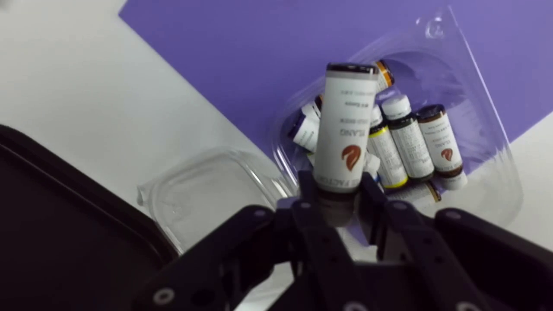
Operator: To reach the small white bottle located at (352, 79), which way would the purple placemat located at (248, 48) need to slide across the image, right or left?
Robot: Right.
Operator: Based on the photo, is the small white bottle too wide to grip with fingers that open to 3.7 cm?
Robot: No.
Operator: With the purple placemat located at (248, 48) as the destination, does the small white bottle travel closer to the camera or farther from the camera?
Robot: Farther.
